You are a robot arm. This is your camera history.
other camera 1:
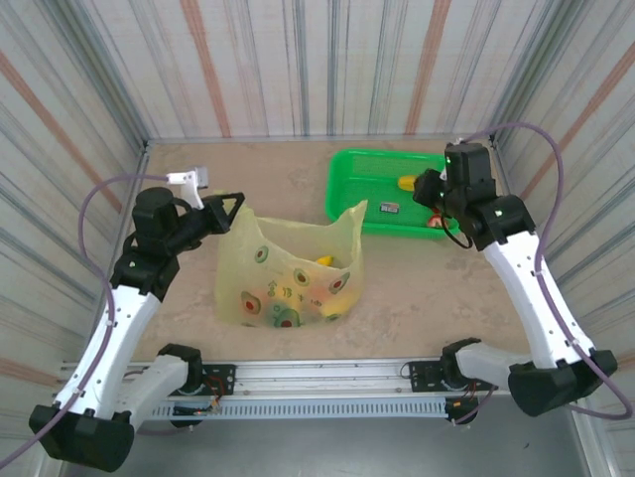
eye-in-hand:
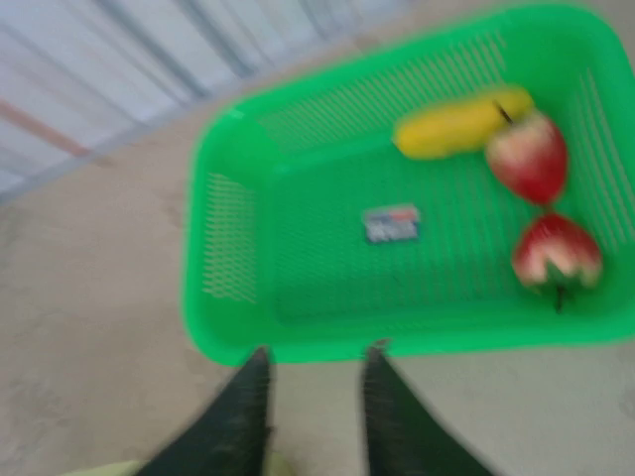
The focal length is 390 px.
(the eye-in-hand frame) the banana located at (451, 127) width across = 5 cm.
